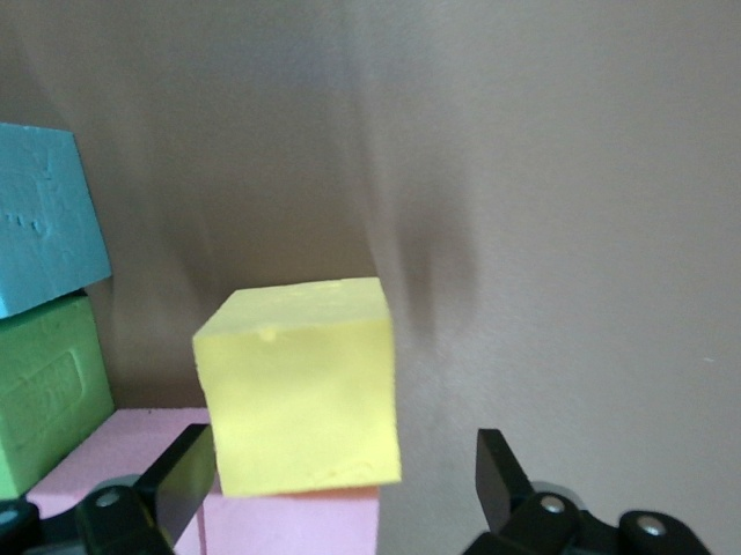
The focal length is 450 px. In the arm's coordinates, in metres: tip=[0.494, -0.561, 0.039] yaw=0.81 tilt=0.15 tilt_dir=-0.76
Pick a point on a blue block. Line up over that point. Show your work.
Blue block: at (41, 220)
Spot straight below the gripper: (346, 451)
Gap right in the picture ≈ -0.107 m
Gap up in the picture ≈ 0.085 m
Picture right, in the arm's axes = (cos(yaw), sin(yaw)) = (cos(0.81), sin(0.81)) = (0.689, 0.724)
Picture up, in the arm's axes = (-sin(yaw), cos(yaw)) = (-0.724, 0.689)
Move = gap right × picture right + gap up × picture up = -0.107 × (0.689, 0.724) + 0.085 × (-0.724, 0.689) = (-0.135, -0.019) m
Target = tip + move = (0.494, -0.561) + (-0.135, -0.019) = (0.359, -0.580) m
Length of the move = √((-0.135)² + (-0.019)²) = 0.136 m
Lined up to begin with (within 0.02 m)? 0.136 ≥ 0.02, so no
